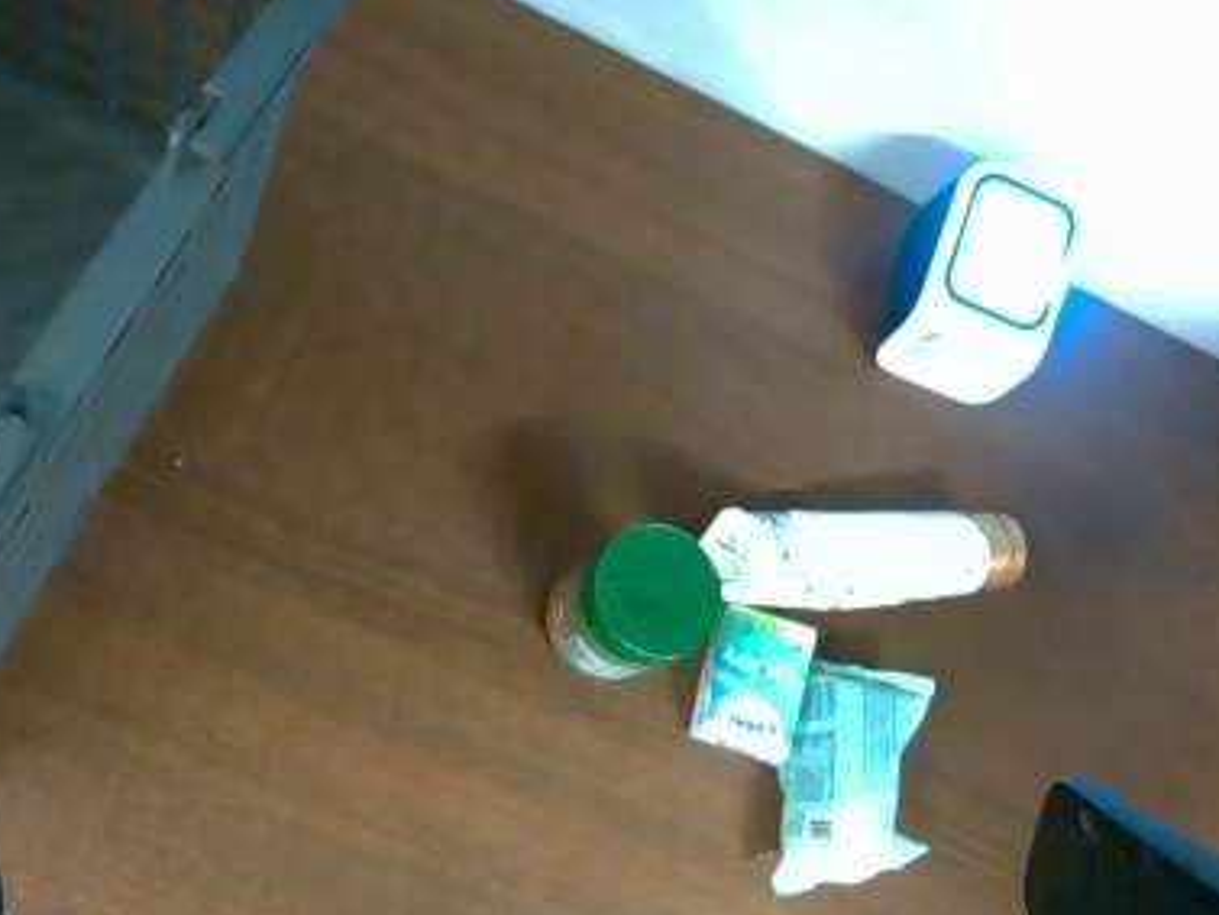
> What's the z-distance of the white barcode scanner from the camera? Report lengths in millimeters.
639 mm
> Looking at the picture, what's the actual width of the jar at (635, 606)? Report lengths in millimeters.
59 mm
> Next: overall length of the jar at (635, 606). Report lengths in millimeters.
92 mm
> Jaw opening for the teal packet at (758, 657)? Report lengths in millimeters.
54 mm
